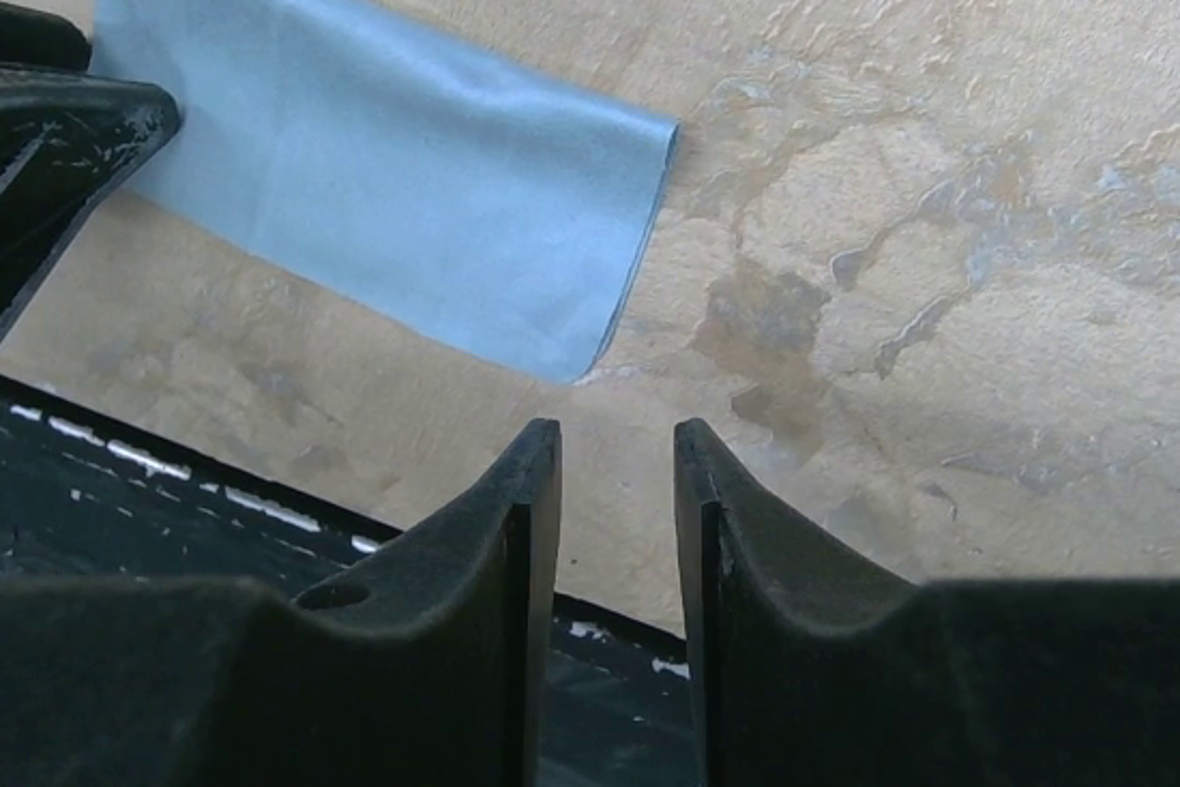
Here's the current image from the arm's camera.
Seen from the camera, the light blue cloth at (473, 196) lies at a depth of 0.187 meters.
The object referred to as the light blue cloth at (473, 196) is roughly 0.139 meters long.
